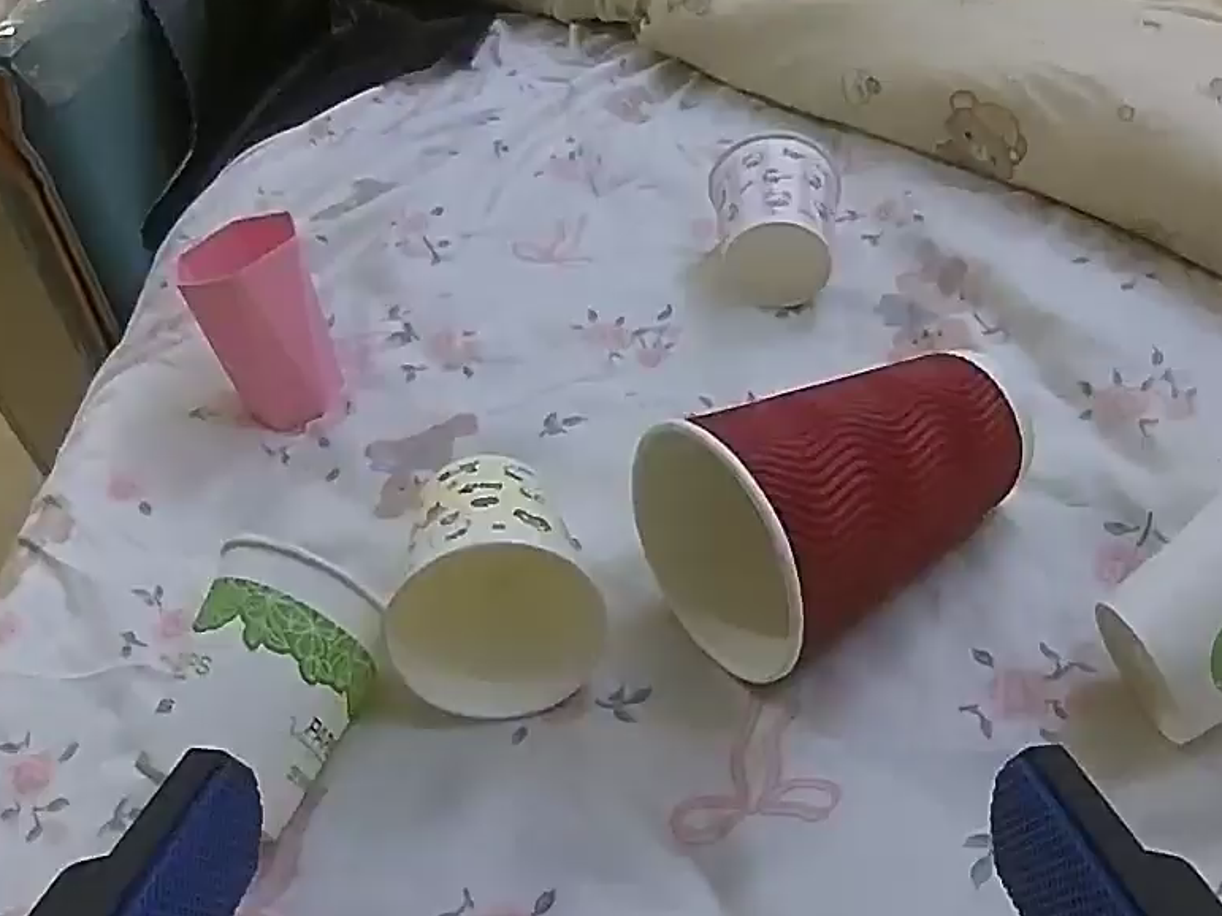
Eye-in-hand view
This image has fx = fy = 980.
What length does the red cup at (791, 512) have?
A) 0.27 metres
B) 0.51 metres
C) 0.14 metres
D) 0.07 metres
C
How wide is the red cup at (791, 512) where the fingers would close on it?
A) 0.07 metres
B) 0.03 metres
A
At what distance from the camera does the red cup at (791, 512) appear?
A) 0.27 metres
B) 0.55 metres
A
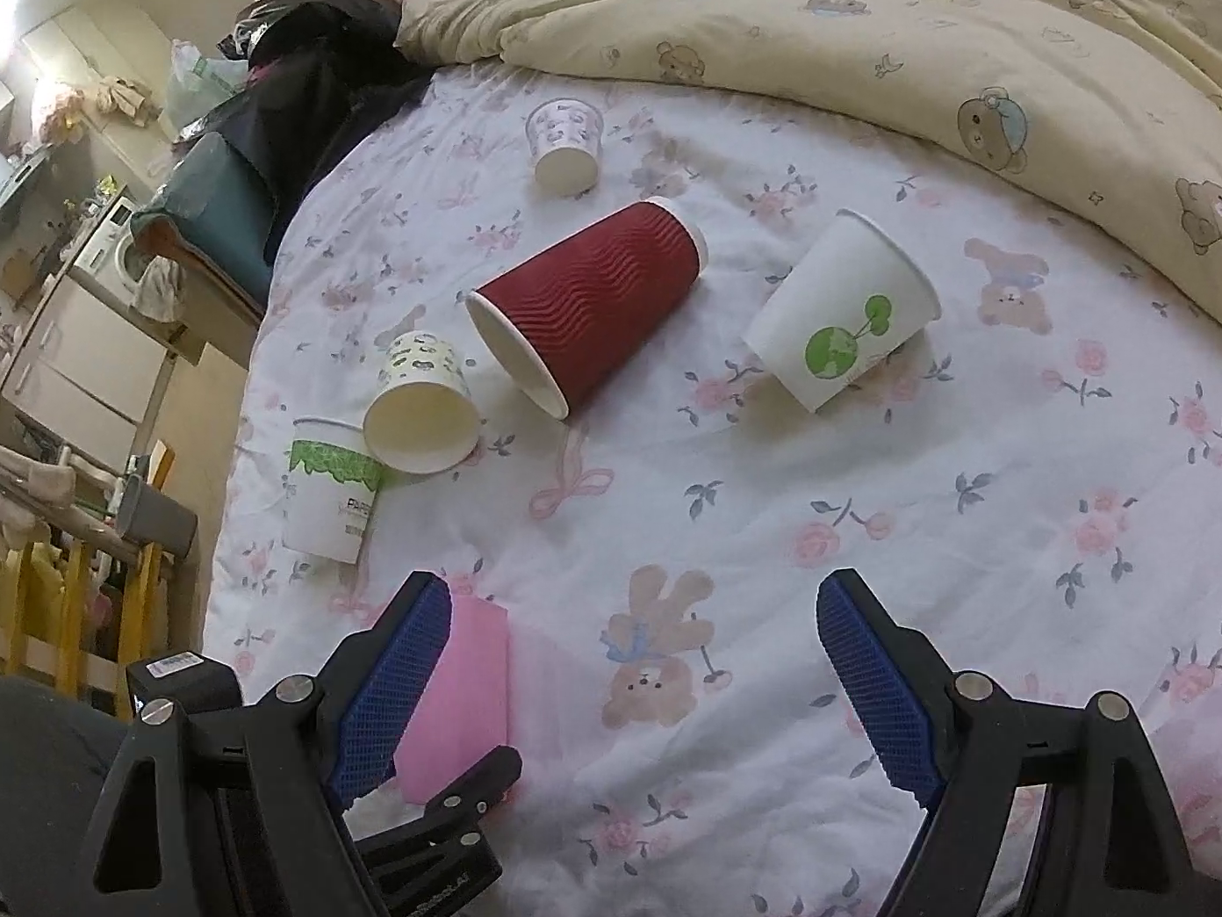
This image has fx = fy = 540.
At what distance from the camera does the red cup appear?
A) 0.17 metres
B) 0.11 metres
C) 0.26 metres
C
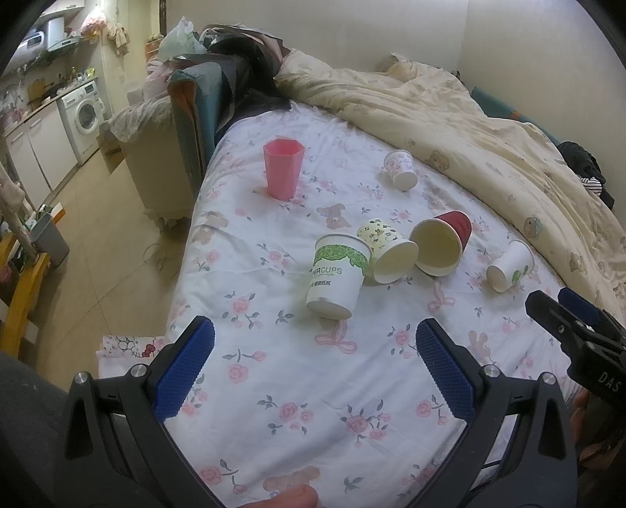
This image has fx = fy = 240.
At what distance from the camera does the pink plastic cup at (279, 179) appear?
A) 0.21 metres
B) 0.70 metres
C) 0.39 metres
C
